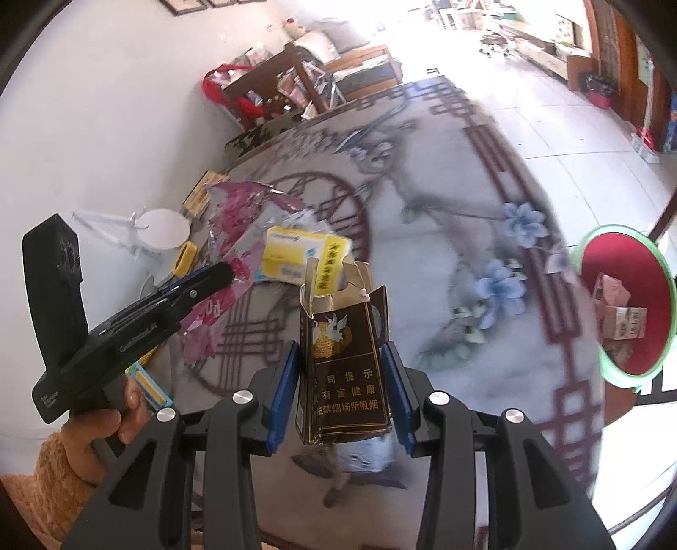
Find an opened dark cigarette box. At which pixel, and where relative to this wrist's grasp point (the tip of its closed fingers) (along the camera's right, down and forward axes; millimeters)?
(345, 364), offset (2, -3, -21)

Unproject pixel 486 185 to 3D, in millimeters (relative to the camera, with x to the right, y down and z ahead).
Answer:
(195, -131, 286)

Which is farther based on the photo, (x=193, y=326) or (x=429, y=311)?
(x=429, y=311)

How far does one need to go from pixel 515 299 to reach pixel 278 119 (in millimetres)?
910

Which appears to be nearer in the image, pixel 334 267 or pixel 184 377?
pixel 334 267

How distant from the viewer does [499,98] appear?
129.0 cm

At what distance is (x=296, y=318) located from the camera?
1.114 ft

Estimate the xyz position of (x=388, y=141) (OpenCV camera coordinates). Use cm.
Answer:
(8.9, -26.1, 41.4)

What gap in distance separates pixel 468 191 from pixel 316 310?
0.950 ft

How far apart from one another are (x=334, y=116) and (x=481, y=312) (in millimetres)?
570

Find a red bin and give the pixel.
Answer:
(622, 296)

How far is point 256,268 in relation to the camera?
19.2 cm

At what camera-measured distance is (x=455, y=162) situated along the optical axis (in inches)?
12.81

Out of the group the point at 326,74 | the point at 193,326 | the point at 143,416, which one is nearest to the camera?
the point at 143,416

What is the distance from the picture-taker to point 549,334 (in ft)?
0.617

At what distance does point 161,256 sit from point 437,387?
713 mm

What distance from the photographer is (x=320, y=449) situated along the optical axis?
24.8 centimetres

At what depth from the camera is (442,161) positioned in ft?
1.108

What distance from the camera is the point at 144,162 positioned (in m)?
0.635
